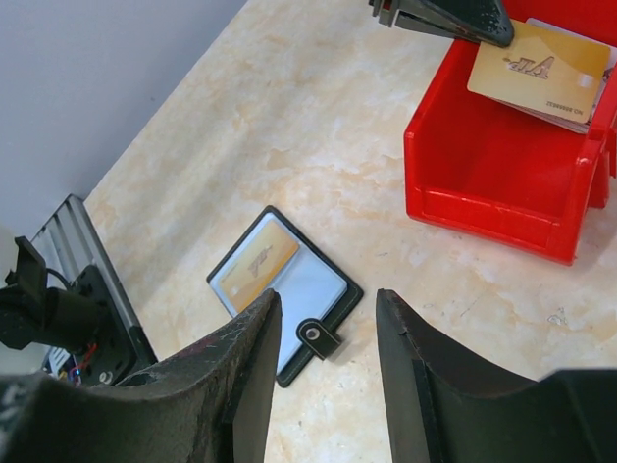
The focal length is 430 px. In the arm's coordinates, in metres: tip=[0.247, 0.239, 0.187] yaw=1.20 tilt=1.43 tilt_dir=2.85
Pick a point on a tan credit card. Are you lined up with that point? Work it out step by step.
Tan credit card: at (539, 74)
Where the gripper would land if it went straight down: (460, 389)
Offset right in the image ≈ 0.099 m
Offset up in the image ≈ 0.189 m
Image right, in the arm's axes = (cos(yaw), sin(yaw)) = (cos(1.20), sin(1.20)) = (0.362, 0.932)
Image up, in the arm's axes = (-sin(yaw), cos(yaw)) = (-0.932, 0.362)
Move = offset right · image right + offset up · image up = 0.099 · (0.362, 0.932) + 0.189 · (-0.932, 0.362) = (-0.140, 0.161) m
Goal = tip + move = (0.247, 0.239) + (-0.140, 0.161) = (0.107, 0.400) m
Distance to move = √((-0.140)² + 0.161²) = 0.213 m
Lined up (within 0.02 m)? 0.213 ≥ 0.02, so no
